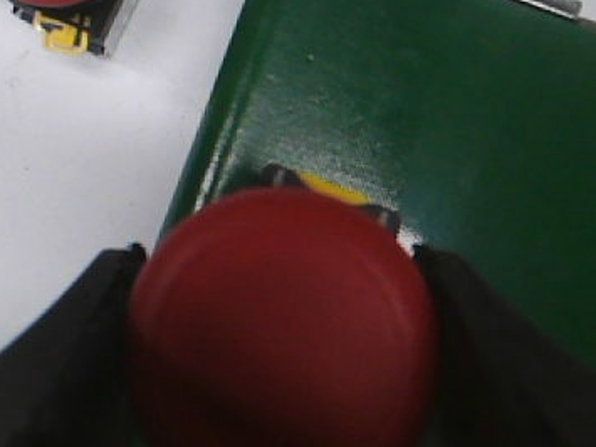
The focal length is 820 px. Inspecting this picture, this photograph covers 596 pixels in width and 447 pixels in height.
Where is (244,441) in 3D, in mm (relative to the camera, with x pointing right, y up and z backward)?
(-7, -26, -105)

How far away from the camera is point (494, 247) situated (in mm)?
204

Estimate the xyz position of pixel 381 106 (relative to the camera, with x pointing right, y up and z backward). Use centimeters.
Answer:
(2.1, 2.8, -19.9)

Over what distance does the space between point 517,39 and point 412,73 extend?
2.8cm

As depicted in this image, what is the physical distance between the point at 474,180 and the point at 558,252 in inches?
1.06

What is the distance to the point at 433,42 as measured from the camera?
0.200 metres

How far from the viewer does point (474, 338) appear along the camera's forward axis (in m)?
0.099

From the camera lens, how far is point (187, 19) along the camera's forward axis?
0.858ft

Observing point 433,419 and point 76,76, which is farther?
point 76,76

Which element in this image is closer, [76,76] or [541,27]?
[541,27]

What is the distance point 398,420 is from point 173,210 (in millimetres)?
106

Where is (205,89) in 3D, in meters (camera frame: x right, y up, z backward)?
(-0.030, 0.043, -0.263)

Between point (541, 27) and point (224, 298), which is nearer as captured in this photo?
point (224, 298)

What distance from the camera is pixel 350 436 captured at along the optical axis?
105 mm

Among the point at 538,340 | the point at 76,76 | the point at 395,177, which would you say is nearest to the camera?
the point at 538,340

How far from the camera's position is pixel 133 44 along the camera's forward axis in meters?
0.260

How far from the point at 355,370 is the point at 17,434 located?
0.146 feet

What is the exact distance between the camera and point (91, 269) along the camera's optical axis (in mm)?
117

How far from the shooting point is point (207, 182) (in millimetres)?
197

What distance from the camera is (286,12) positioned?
0.196 m

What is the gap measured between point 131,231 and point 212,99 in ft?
0.246

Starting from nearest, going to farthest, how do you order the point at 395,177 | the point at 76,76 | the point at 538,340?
the point at 538,340 < the point at 395,177 < the point at 76,76
